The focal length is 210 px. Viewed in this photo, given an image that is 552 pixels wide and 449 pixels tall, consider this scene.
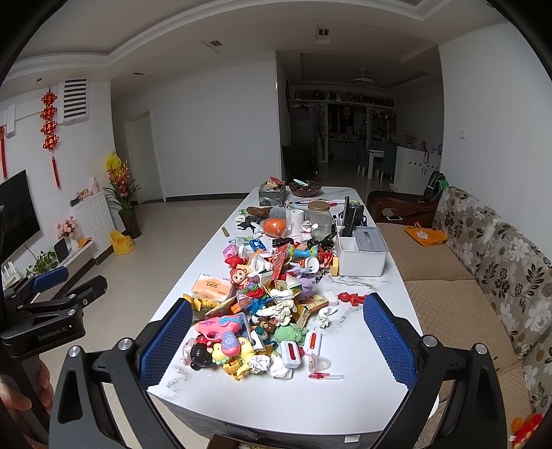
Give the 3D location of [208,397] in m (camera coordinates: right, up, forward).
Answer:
(-0.152, -0.344, 0.354)

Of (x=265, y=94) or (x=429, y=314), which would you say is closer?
(x=429, y=314)

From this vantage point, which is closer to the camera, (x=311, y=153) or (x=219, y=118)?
(x=219, y=118)

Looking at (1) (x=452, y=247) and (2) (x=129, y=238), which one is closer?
(1) (x=452, y=247)

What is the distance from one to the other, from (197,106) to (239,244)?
130.61 inches

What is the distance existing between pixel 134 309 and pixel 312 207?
168.1 centimetres

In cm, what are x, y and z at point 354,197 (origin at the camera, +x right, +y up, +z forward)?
(53.4, 29.5, 139.3)

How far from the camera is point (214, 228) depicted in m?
2.709

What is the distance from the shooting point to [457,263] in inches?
48.23

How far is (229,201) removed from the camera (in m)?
3.663

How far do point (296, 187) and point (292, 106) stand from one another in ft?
15.320

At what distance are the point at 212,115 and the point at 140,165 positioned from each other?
194.2cm

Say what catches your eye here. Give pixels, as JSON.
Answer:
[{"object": "floral sofa", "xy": [482, 263]}]

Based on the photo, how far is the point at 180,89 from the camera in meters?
2.765

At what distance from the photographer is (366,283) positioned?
2.159 ft

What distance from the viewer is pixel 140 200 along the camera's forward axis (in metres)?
4.008

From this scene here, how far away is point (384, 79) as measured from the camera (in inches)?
151.62

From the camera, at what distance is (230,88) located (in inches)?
108.32
